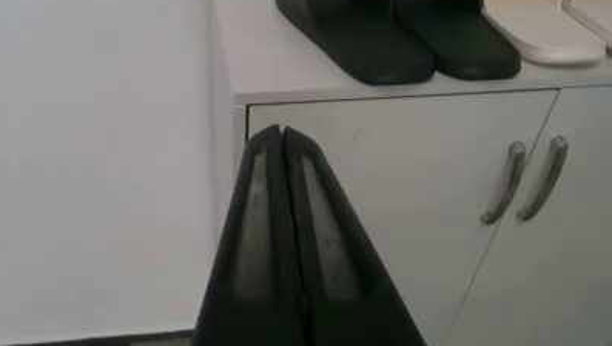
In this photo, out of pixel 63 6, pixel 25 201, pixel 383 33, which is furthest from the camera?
pixel 25 201

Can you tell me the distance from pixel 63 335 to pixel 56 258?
191 mm

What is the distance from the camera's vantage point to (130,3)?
51.2 centimetres

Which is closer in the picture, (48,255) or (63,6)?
(63,6)

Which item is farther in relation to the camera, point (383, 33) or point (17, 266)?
point (17, 266)

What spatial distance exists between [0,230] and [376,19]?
56.7 cm

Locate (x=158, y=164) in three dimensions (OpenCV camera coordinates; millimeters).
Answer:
(-192, -11, 633)

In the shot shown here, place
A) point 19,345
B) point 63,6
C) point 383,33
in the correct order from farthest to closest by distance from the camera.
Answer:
point 19,345
point 63,6
point 383,33

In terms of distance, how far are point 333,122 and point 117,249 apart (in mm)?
494

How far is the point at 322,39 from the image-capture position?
0.356m

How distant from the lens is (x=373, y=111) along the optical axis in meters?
0.341

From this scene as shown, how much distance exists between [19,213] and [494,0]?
23.74 inches

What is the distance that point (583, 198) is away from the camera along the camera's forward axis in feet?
1.518

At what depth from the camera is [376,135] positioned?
0.355 metres

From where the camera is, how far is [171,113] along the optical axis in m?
0.595

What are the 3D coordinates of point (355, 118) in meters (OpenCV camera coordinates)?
(0.031, -0.036, 0.341)

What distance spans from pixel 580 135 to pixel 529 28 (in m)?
0.090

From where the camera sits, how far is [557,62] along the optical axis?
37.6cm

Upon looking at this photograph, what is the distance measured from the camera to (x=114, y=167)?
2.033 ft

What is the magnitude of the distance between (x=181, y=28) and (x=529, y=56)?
1.124ft

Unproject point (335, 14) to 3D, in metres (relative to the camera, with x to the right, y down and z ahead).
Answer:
(0.020, -0.118, 0.382)

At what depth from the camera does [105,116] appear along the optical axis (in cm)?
57.8
